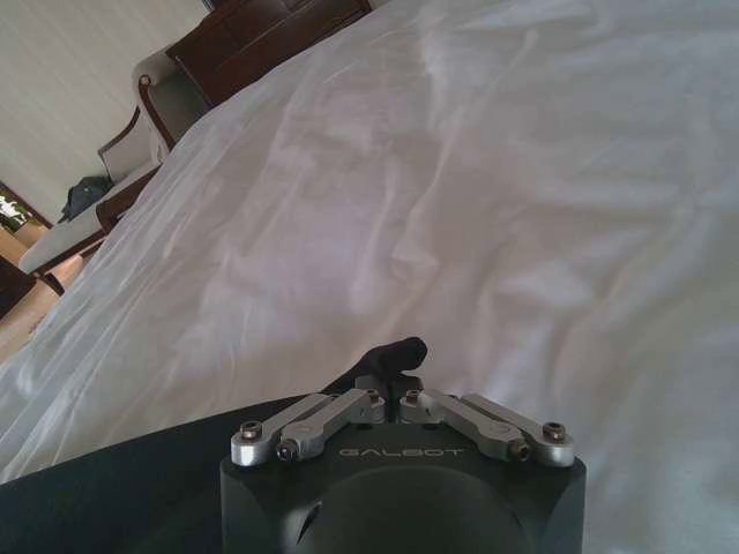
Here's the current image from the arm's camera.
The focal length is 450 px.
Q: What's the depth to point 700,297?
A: 7.6 inches
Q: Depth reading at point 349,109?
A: 24.3 inches
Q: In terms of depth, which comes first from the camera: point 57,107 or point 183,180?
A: point 183,180
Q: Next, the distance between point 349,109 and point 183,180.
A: 15.6 inches
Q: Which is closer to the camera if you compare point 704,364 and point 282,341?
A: point 704,364
